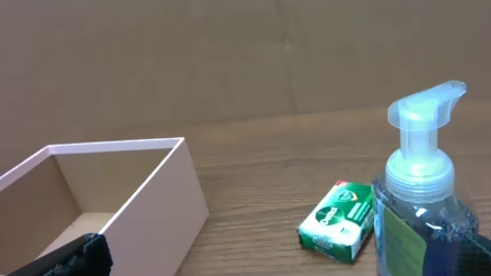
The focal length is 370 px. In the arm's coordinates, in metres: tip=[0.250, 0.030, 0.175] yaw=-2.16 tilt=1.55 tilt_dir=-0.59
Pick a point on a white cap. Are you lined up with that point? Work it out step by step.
White cap: pixel (419, 165)
Going straight down, the gripper lands: below the picture
Offset right in the picture ~ 0.077 m
Offset up in the picture ~ 0.119 m
Picture right, in the arm's axes = (cos(yaw), sin(yaw)) = (cos(-2.16), sin(-2.16)) = (-0.556, -0.831)
Picture up, in the arm's axes = (-sin(yaw), cos(yaw)) = (0.831, -0.556)
Move = offset right * picture right + offset up * picture up = 0.077 * (-0.556, -0.831) + 0.119 * (0.831, -0.556) = (0.056, -0.130) m
Goal = tip + move = (0.250, 0.030) + (0.056, -0.130) = (0.306, -0.100) m
Length of the move = sqrt(0.056**2 + (-0.130)**2) = 0.142 m
Lined up (within 0.02 m)? 0.142 >= 0.02, so no
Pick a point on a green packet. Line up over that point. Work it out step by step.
Green packet: pixel (334, 229)
Going straight down, the gripper lands: below the picture
Offset right in the picture ~ 0.024 m
Offset up in the picture ~ 0.188 m
Picture right, in the arm's axes = (cos(yaw), sin(yaw)) = (cos(-2.16), sin(-2.16)) = (-0.556, -0.831)
Picture up, in the arm's axes = (-sin(yaw), cos(yaw)) = (0.831, -0.556)
Move = offset right * picture right + offset up * picture up = 0.024 * (-0.556, -0.831) + 0.188 * (0.831, -0.556) = (0.143, -0.124) m
Goal = tip + move = (0.250, 0.030) + (0.143, -0.124) = (0.393, -0.094) m
Length of the move = sqrt(0.143**2 + (-0.124)**2) = 0.189 m
Already lined up (within 0.02 m)? 0.189 >= 0.02, so no
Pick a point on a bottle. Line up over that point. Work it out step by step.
Bottle: pixel (424, 220)
Going straight down, the gripper lands: below the picture
Offset right in the picture ~ 0.075 m
Offset up in the picture ~ 0.104 m
Picture right, in the arm's axes = (cos(yaw), sin(yaw)) = (cos(-2.16), sin(-2.16)) = (-0.556, -0.831)
Picture up, in the arm's axes = (-sin(yaw), cos(yaw)) = (0.831, -0.556)
Move = offset right * picture right + offset up * picture up = 0.075 * (-0.556, -0.831) + 0.104 * (0.831, -0.556) = (0.045, -0.120) m
Goal = tip + move = (0.250, 0.030) + (0.045, -0.120) = (0.295, -0.090) m
Length of the move = sqrt(0.045**2 + (-0.120)**2) = 0.128 m
Already lined up (within 0.02 m)? 0.128 >= 0.02, so no
